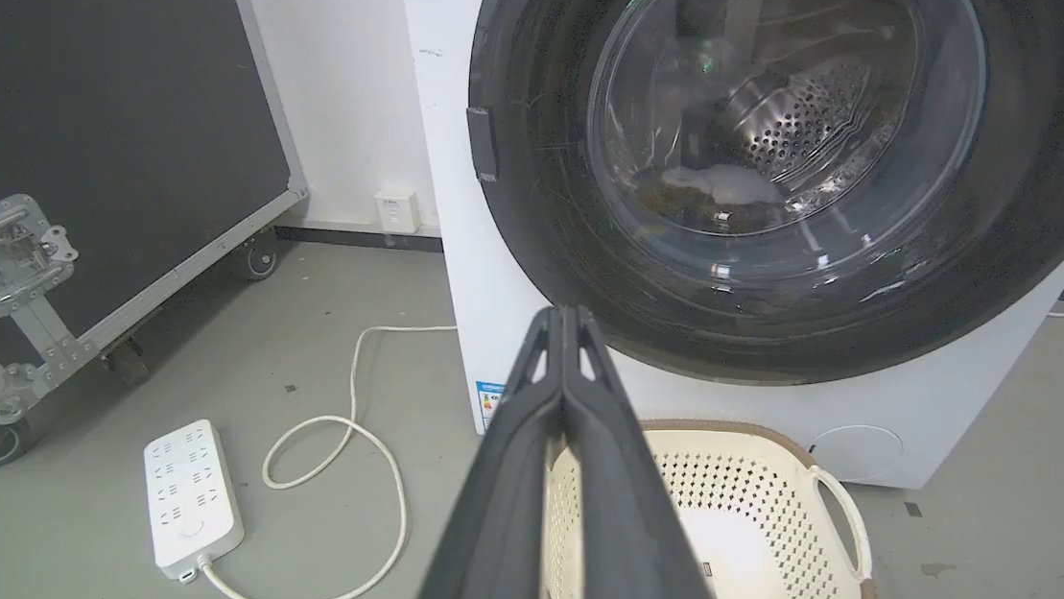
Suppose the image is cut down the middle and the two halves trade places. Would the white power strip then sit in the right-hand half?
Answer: yes
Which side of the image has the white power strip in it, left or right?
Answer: left
